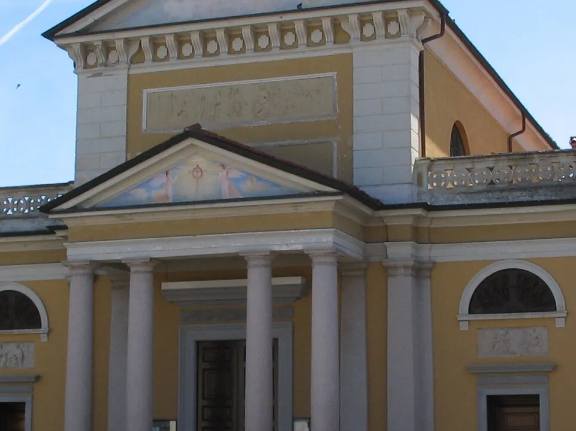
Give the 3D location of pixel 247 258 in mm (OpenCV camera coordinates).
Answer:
(-777, 838, 25874)

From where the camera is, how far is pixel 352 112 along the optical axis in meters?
28.0

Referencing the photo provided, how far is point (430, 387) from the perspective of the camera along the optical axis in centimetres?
2690

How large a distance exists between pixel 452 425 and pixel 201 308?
591 centimetres

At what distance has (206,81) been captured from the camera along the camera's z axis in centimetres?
2940

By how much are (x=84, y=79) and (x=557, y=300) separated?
1180 cm

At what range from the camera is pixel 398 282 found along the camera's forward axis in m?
27.1

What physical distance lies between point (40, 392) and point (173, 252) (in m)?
5.81

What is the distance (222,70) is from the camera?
29253mm

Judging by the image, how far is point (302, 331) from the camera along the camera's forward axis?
1096 inches

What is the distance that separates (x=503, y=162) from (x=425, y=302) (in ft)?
10.7

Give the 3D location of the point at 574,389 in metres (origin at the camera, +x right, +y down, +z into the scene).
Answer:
(5.54, 3.36, 26.00)

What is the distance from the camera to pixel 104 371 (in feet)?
96.0

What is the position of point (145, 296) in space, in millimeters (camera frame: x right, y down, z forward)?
(-2831, 1604, 26662)

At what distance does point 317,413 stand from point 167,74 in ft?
29.1

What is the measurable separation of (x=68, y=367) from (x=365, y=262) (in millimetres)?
6533

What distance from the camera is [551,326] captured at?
86.2 feet

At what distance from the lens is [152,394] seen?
1058 inches
